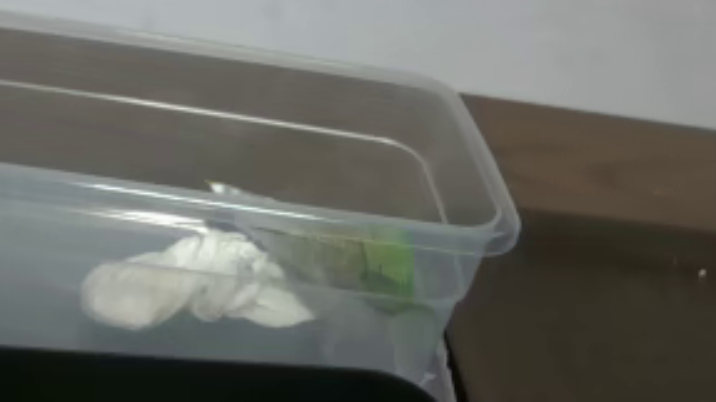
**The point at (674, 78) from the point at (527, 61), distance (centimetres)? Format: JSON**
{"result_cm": 11.2}

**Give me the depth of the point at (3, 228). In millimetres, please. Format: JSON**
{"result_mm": 247}

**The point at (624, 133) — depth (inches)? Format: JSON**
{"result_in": 24.8}

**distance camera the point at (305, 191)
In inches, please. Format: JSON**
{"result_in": 15.4}

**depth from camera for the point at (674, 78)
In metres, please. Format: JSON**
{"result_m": 0.646}

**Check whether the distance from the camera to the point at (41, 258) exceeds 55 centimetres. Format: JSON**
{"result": false}

